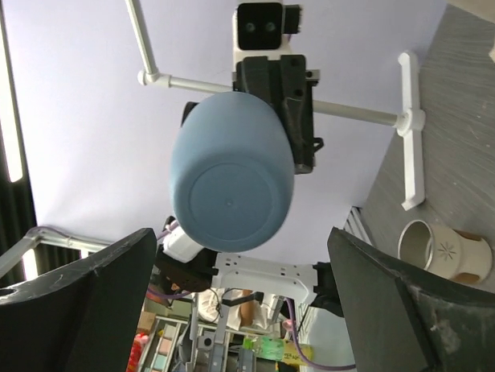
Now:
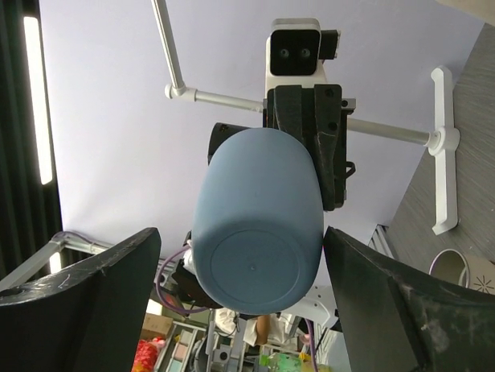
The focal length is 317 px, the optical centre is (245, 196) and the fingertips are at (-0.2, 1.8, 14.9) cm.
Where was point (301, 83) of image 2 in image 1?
[267, 55]
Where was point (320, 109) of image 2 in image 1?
[286, 77]
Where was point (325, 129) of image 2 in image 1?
[292, 94]
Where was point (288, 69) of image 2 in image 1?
[254, 44]
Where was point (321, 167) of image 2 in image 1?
[289, 126]
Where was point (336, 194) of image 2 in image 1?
[304, 154]
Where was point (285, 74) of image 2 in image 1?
[252, 49]
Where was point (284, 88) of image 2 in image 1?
[252, 59]
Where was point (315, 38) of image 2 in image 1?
[279, 11]
